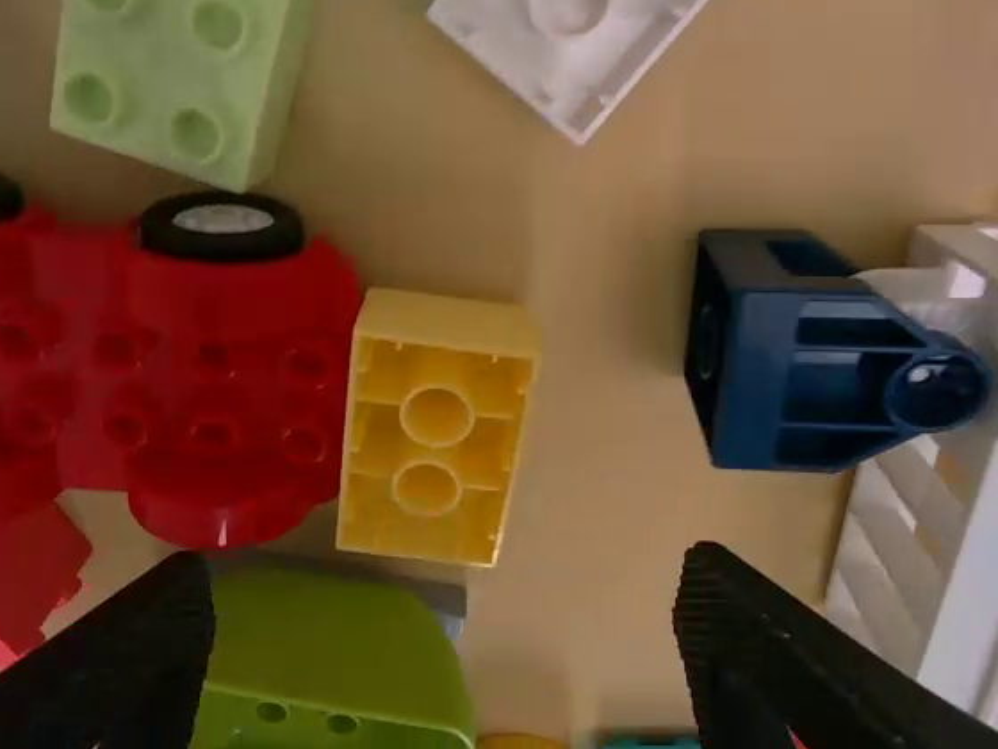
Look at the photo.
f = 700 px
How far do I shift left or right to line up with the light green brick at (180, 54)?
Left by 4cm
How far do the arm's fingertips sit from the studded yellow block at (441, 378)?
4cm
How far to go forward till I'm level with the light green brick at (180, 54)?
4cm
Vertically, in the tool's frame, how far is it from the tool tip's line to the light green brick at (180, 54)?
Up by 6cm
